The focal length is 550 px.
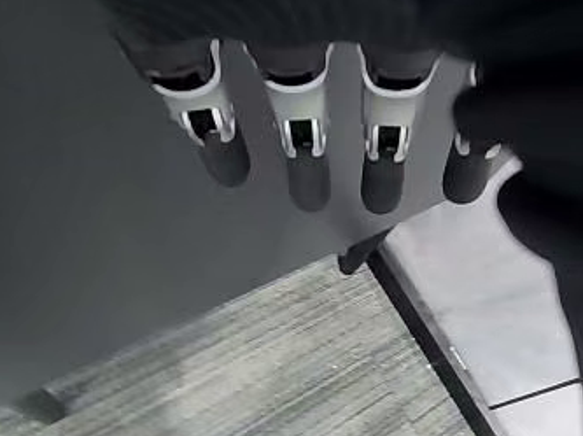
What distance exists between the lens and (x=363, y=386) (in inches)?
25.34

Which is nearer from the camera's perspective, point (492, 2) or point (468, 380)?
point (492, 2)

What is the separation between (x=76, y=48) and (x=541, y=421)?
0.589 metres

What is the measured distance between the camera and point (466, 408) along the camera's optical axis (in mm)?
643

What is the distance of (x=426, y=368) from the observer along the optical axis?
67.0 centimetres

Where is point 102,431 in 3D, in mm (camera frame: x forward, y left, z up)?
(568, 190, -218)

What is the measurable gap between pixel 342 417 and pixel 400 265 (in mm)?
200

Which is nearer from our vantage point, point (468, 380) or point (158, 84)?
point (158, 84)

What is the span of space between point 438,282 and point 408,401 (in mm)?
153

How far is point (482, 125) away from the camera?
0.070 meters

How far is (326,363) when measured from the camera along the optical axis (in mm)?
648

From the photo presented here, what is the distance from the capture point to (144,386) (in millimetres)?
596

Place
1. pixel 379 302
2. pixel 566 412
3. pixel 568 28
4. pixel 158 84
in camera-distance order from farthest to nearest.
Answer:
pixel 379 302 > pixel 566 412 > pixel 158 84 > pixel 568 28

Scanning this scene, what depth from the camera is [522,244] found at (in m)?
0.073

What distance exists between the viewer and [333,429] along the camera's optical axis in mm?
611

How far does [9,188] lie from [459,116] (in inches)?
4.18

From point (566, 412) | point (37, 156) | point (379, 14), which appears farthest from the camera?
point (566, 412)

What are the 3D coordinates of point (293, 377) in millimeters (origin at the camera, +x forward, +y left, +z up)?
(632, -2, -187)

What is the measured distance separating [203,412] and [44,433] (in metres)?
0.151

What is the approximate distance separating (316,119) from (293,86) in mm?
15

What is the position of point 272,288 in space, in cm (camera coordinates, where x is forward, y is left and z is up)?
(68.0, 2.3, -8.7)

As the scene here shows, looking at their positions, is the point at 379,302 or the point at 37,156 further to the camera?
the point at 379,302

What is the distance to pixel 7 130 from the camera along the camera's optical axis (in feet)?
0.403
